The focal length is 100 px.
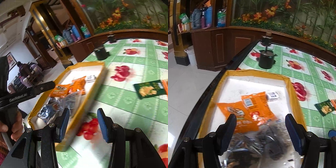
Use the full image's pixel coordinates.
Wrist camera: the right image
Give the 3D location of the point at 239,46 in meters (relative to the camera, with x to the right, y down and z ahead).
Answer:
(-0.192, -0.556, 1.336)

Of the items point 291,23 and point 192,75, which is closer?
point 291,23

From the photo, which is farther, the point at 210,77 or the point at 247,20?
the point at 210,77

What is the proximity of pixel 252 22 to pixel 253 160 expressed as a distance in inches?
54.46

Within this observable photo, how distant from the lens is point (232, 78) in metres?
0.278

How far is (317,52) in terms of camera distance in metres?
1.081

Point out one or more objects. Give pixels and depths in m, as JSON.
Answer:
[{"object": "yellow-rimmed tray", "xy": [294, 93], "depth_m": 0.222}, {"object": "orange packets", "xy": [249, 110], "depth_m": 0.203}]

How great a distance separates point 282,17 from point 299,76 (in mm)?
1092

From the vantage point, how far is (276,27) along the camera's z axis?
3.640ft

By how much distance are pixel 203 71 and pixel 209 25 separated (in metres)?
0.800

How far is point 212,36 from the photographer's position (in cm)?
115.8

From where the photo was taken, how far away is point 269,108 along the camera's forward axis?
0.748ft

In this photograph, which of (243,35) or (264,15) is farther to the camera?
(243,35)

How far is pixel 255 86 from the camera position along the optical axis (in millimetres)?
276

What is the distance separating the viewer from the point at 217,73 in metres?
1.504

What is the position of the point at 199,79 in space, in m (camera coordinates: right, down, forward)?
(-0.857, -0.093, 1.376)

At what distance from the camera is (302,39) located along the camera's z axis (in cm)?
107.4

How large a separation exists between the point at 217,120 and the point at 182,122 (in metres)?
1.049
